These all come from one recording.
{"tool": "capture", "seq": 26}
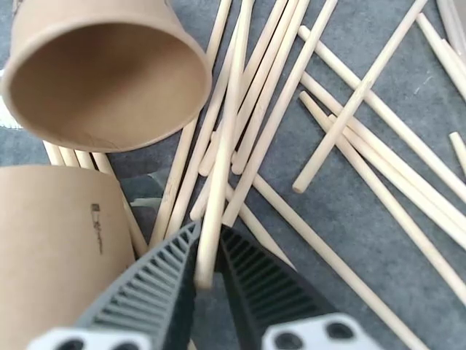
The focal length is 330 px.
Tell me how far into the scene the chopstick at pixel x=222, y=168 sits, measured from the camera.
The depth is 11.2 centimetres.

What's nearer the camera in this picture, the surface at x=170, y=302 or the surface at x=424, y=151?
The surface at x=170, y=302 is closer to the camera.

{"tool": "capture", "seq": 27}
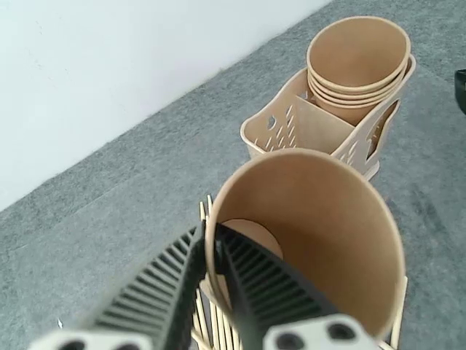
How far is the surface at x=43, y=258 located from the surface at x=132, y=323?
They're about 43.2 centimetres apart.

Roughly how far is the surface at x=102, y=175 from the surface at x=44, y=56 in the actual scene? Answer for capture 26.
approx 6.6 centimetres

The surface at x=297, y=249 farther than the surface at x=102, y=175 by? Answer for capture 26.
By about 3.9 centimetres.

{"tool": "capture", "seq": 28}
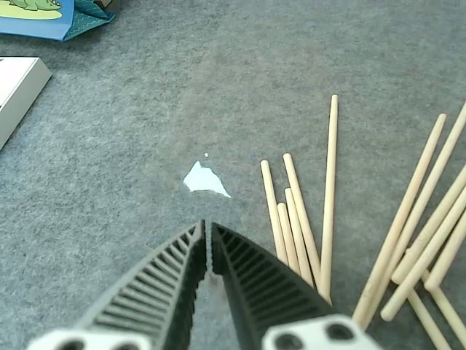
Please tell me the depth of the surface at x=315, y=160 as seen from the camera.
Looks like 23.5 centimetres.

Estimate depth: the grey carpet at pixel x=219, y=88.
About 29.3 centimetres from the camera.

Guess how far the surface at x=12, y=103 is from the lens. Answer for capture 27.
Looks like 40.9 centimetres.

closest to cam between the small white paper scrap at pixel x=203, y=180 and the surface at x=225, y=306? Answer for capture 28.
It looks like the surface at x=225, y=306 is nearer.

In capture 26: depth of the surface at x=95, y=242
9.9 centimetres from the camera.

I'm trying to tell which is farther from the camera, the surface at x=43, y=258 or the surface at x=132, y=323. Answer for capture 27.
Looks like the surface at x=43, y=258.

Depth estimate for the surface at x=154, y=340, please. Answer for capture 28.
It's about 7.6 centimetres away.

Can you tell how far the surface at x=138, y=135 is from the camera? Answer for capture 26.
Somewhere near 16.1 centimetres.

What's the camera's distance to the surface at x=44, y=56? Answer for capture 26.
Around 13.9 centimetres.

